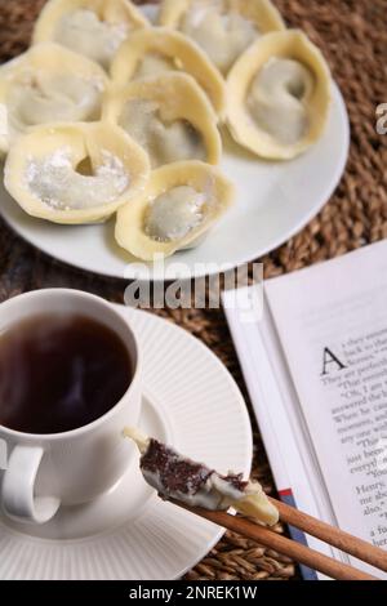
The depth of the wooden chopstick at (280, 544) is 49.9 centimetres.
